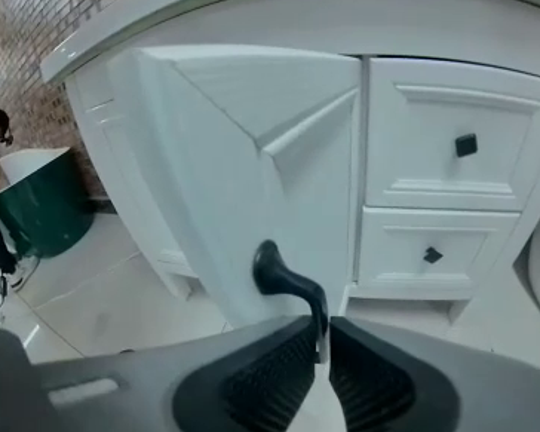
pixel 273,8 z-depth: 8.2 inches
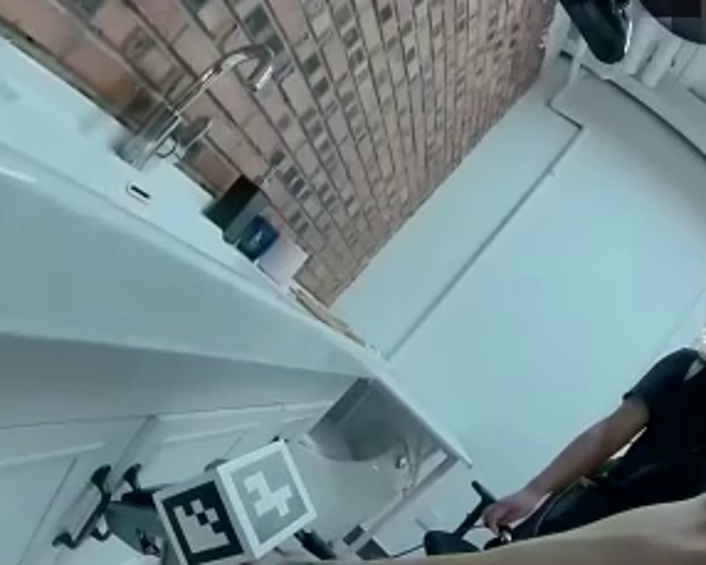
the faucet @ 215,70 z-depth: 21.4 inches
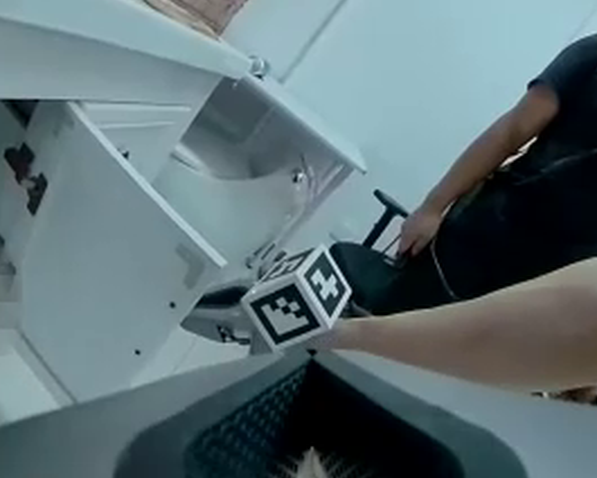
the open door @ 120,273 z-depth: 16.2 inches
